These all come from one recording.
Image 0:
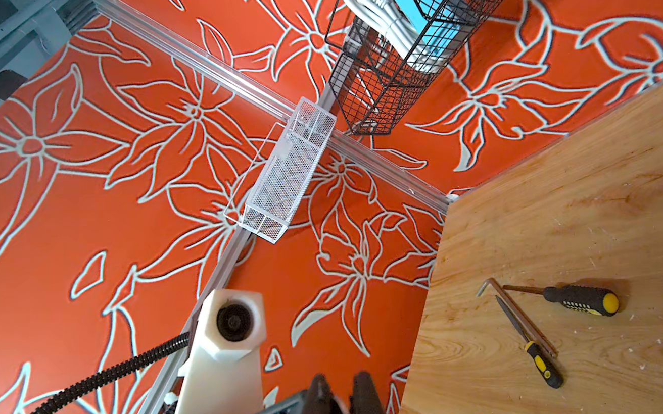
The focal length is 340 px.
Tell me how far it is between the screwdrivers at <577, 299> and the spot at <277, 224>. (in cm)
49.7 cm.
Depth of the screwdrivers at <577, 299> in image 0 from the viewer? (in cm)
38.4 cm.
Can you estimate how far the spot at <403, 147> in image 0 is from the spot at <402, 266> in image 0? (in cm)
27.0 cm.
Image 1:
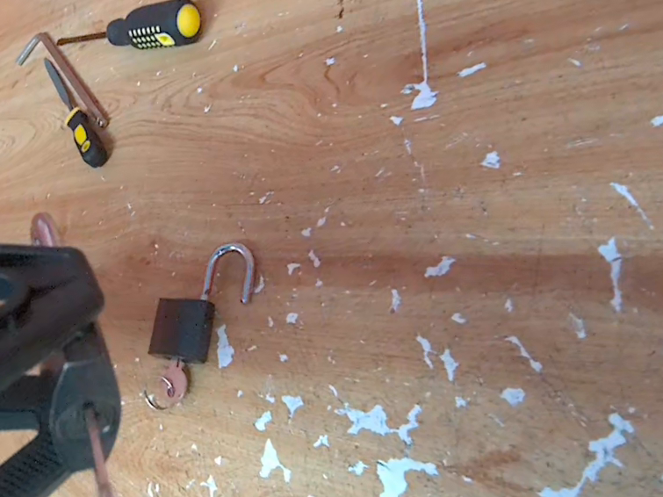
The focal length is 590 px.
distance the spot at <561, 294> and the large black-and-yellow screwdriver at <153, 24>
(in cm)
27.4 cm.
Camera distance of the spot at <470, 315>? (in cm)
24.8 cm.
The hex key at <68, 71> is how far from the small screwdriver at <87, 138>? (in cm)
10.4 cm.
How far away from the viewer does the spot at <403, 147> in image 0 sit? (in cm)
80.3 cm.
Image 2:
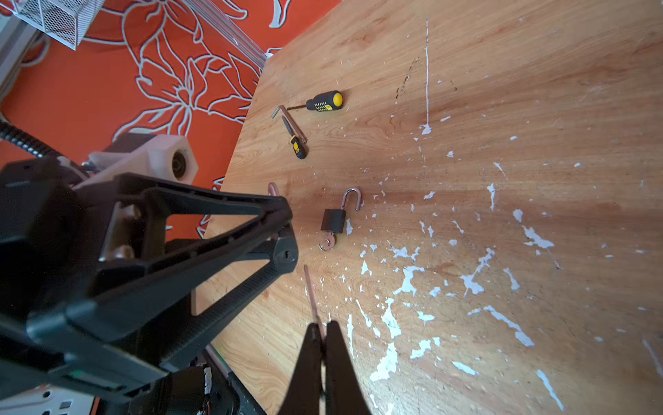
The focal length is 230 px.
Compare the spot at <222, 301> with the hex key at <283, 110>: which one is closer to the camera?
The spot at <222, 301>.
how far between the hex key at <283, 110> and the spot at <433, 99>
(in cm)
34.6 cm.
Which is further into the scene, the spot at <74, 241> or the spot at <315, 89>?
The spot at <315, 89>.
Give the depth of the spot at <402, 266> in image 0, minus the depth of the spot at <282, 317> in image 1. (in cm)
54.5 cm.
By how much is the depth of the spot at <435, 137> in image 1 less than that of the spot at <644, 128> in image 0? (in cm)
14.5 cm.
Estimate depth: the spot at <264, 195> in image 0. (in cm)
65.8 cm.
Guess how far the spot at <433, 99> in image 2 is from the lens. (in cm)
27.4 cm.
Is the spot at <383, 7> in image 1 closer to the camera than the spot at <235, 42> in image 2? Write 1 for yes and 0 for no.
1
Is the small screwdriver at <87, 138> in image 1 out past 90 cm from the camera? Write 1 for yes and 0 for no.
0
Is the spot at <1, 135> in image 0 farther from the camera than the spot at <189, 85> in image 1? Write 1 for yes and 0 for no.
1
